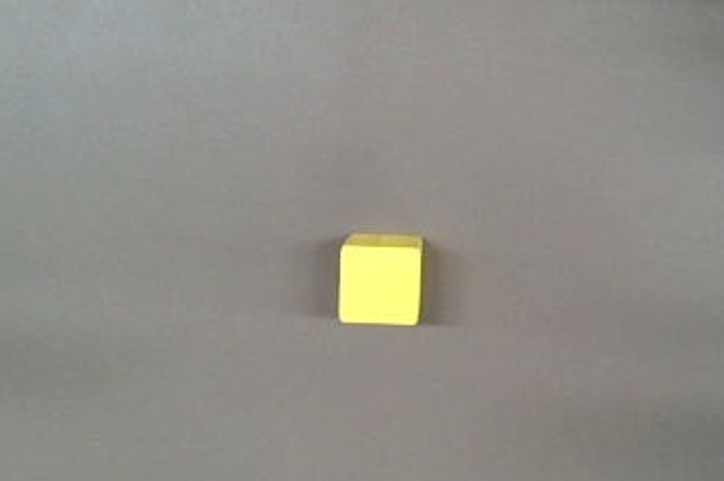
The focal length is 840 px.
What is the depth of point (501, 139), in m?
0.56
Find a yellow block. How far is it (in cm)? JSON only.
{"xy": [380, 265], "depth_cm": 51.6}
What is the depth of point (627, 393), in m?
0.58
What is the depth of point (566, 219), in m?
0.56
